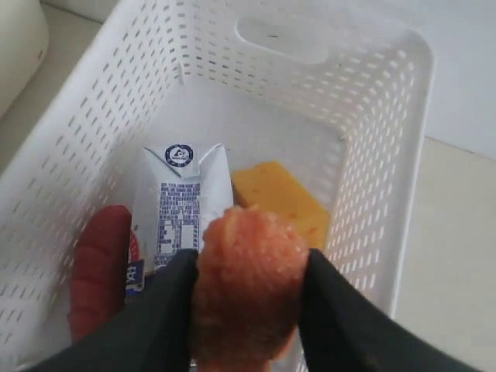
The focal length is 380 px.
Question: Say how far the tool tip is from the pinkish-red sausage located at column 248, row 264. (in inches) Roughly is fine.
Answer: approx 1 in

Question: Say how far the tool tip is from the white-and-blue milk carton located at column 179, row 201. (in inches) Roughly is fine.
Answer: approx 3 in

